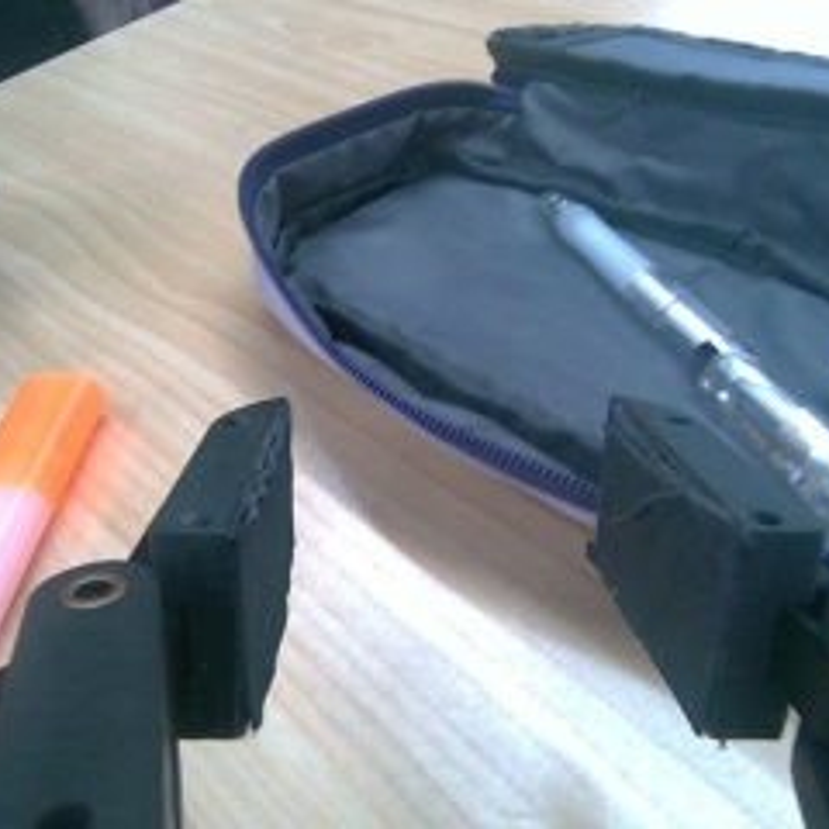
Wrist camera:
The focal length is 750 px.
The bright orange cap near (29, 457) is approximately 0.022 metres in width.
The camera is separated from the bright orange cap near (29, 457) by 0.195 metres.
